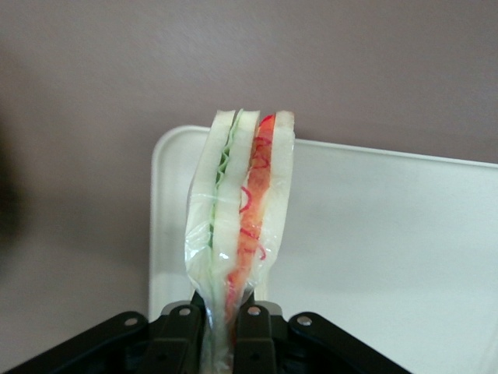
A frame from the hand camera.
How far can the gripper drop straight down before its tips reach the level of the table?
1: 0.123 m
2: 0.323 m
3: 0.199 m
1
